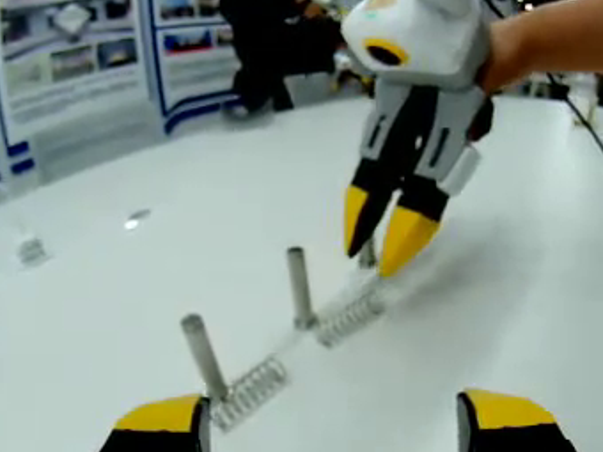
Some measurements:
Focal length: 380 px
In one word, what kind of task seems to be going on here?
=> Assembly
What is the depth value of the spot at pixel <9, 238>? Tell me briefly.
=> About 1.7 feet from the camera.
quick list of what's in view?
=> metal pins, springs, yellow-tipped grippers, white table, posters, an arm
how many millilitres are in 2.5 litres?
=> 2500 mL
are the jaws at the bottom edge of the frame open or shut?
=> They are open.
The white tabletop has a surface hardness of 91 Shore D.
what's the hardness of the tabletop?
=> 91 Shore D
Give the 3D distance separating the wall posters located at <54, 36> and the spot at pixel <219, 385>. Tell me briefly.
=> Close to 7.3 feet.
